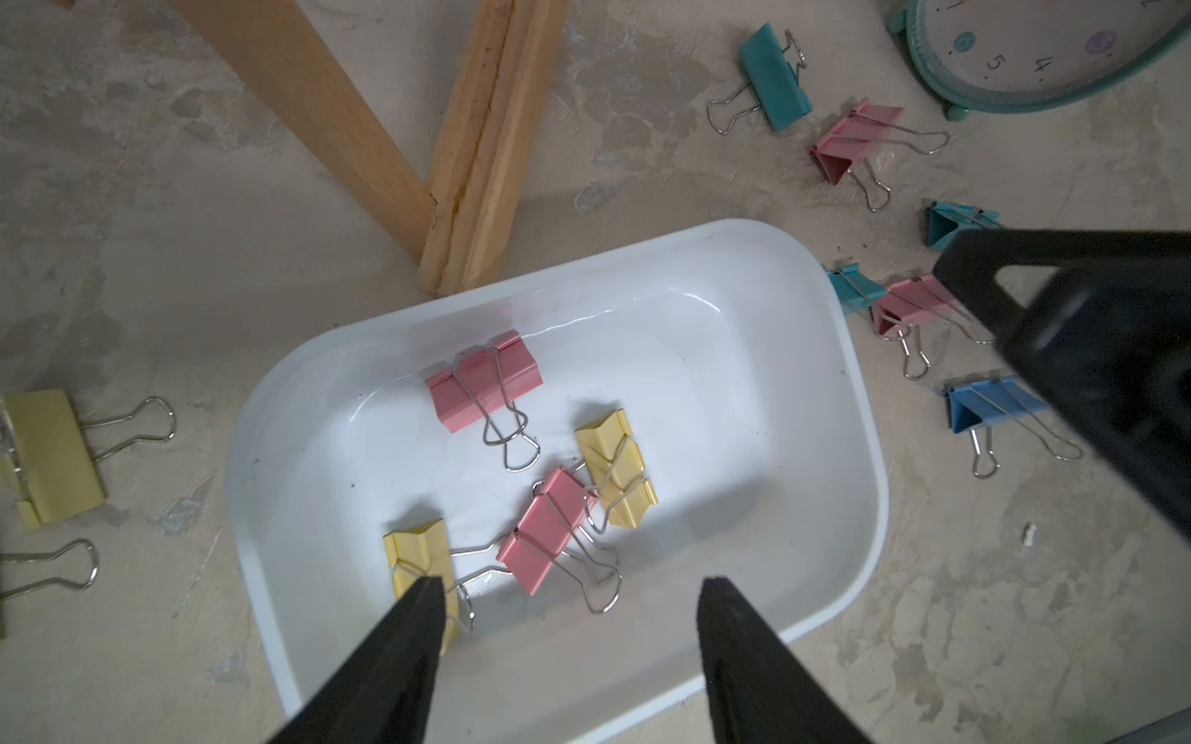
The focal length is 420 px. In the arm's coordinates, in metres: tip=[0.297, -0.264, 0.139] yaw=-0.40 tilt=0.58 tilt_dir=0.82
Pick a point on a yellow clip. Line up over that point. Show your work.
Yellow clip: at (417, 548)
Going straight down, the gripper lands at: (525, 485)
Offset right in the picture ≈ -0.049 m
Offset up in the picture ≈ -0.020 m
Picture right, in the arm's axes = (cos(yaw), sin(yaw)) = (cos(-0.40), sin(-0.40)) = (0.921, -0.389)
Picture up, in the arm's axes = (-sin(yaw), cos(yaw)) = (0.389, 0.921)
Move = offset right × picture right + offset up × picture up = -0.049 × (0.921, -0.389) + (-0.020) × (0.389, 0.921) = (-0.053, 0.001) m
Target = tip + move = (0.297, -0.264) + (-0.053, 0.001) = (0.244, -0.263) m
Length of the move = √((-0.053)² + 0.001²) = 0.053 m
Already lined up (within 0.02 m)? 0.053 ≥ 0.02, so no
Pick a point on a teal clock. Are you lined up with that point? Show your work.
Teal clock: at (1031, 65)
Going straight down, the gripper lands at: (525, 485)
Offset right in the picture ≈ 0.283 m
Offset up in the picture ≈ 0.216 m
Picture right, in the arm's axes = (cos(yaw), sin(yaw)) = (cos(-0.40), sin(-0.40)) = (0.921, -0.389)
Picture up, in the arm's axes = (-sin(yaw), cos(yaw)) = (0.389, 0.921)
Move = offset right × picture right + offset up × picture up = 0.283 × (0.921, -0.389) + 0.216 × (0.389, 0.921) = (0.345, 0.089) m
Target = tip + move = (0.297, -0.264) + (0.345, 0.089) = (0.642, -0.175) m
Length of the move = √(0.345² + 0.089²) = 0.356 m
Lined up (within 0.02 m)? 0.356 ≥ 0.02, so no
